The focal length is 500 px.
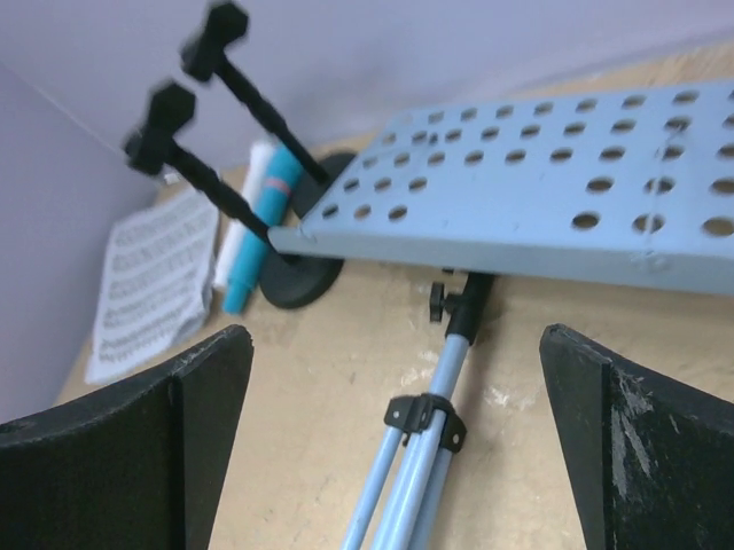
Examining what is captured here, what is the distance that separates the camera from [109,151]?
85.3cm

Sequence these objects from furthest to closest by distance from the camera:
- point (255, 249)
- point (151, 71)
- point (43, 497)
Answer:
point (151, 71) > point (255, 249) > point (43, 497)

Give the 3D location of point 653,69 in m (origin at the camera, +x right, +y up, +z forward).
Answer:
(0.281, 0.202, 0.470)

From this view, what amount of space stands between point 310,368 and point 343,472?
0.114 meters

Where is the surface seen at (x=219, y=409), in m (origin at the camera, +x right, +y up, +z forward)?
(-0.036, -0.033, 0.125)

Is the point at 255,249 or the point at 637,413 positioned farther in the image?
the point at 255,249

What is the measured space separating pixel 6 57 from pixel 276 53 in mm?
407

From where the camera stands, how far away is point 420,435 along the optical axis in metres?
0.345

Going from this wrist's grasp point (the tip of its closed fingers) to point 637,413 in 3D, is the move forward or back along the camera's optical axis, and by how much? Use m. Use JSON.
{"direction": "back", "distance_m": 0.062}

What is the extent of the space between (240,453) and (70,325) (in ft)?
1.417

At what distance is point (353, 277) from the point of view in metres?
0.531

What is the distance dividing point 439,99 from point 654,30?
0.240m

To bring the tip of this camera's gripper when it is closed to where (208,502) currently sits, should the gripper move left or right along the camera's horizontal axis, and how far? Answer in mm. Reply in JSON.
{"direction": "left", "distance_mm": 46}

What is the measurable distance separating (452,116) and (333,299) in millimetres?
247

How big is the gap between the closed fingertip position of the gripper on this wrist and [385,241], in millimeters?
250

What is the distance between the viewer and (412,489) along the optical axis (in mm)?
327

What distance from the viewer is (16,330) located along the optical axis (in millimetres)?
705

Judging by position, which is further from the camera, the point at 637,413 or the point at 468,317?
the point at 468,317

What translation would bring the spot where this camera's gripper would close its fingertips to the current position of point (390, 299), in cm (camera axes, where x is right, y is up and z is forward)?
(1.5, -0.7, 34.1)

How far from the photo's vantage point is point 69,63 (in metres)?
0.708

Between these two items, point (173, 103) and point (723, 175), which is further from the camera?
point (173, 103)

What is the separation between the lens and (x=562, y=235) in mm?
352

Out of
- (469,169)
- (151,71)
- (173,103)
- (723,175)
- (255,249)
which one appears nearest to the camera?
(723,175)

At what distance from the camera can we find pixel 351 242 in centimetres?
42.3

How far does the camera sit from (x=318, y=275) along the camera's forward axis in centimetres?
53.7

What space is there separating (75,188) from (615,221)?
0.778m

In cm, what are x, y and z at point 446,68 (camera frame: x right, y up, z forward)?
(9.4, 24.1, 57.7)
